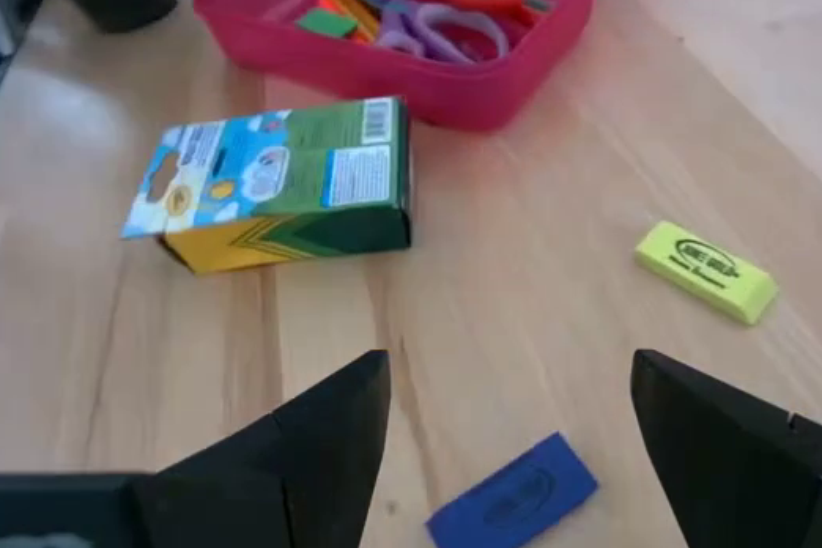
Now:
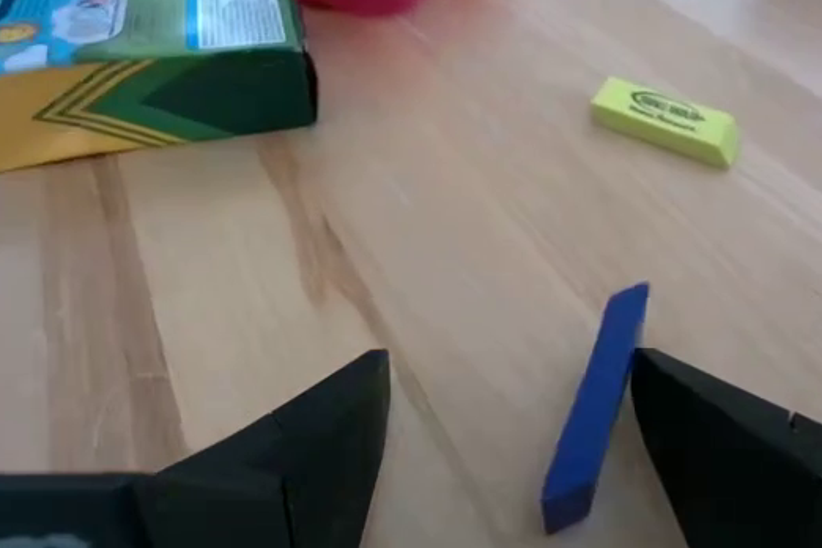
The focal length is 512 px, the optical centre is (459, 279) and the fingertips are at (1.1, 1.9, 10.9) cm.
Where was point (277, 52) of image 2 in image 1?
[381, 209]
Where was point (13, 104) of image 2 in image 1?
[217, 239]
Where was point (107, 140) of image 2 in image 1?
[270, 256]
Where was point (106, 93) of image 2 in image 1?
[271, 230]
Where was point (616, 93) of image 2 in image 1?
[661, 241]
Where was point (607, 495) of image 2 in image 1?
out of view
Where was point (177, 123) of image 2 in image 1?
[313, 247]
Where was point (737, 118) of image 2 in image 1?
[776, 275]
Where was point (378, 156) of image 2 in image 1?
[449, 282]
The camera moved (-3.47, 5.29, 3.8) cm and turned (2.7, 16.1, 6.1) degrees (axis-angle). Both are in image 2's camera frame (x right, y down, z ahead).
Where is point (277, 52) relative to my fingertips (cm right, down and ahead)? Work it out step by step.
In image 1: (381, 209)
Lens distortion: small
With the camera's turn undone = (381, 209) rotated by (-2.7, -16.1, -6.1) degrees = (217, 246)
Shift in y = 246 - 52 = 194 px
Pixels from centre = 246 - 279 = -33 px
Depth = (focal length * move down - pixels from centre * move ahead) / shift = (512 * 5.29 - (-33) * 3.8) / 194 = (2708.48 - (-125.4)) / 194 = 2833.88 / 194 = 14.6 cm
Right of the camera = (x - centre x) * depth / focal length = (277 - 459) * 14.6 / 512 = -5.2 cm
Down from the camera = (y - centre y) * depth / focal length = (52 - 279) * 14.6 / 512 = -6.5 cm
From the fingertips = (right, down, depth) - fingertips = (-5.2, -6.5, 14.6) - (1.1, 1.9, 10.9) = (-6.3, -8.4, 3.7) cm
Between the fingers? no
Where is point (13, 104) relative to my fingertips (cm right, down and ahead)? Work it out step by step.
In image 1: (217, 239)
Lens distortion: small
With the camera's turn undone = (217, 239) rotated by (-2.7, -16.1, -6.1) degrees = (6, 298)
Shift in y = 298 - 104 = 194 px
Pixels from centre = 298 - 279 = 19 px
Depth = (focal length * move down - pixels from centre * move ahead) / shift = (512 * 5.29 - 19 * 3.8) / 194 = (2708.48 - 72.2) / 194 = 2636.28 / 194 = 13.6 cm
Right of the camera: about -12.0 cm
Down from the camera: about -4.7 cm
From the fingertips = (right, down, depth) - fingertips = (-12.0, -4.7, 13.6) - (1.1, 1.9, 10.9) = (-13.1, -6.6, 2.7) cm
Between the fingers? no
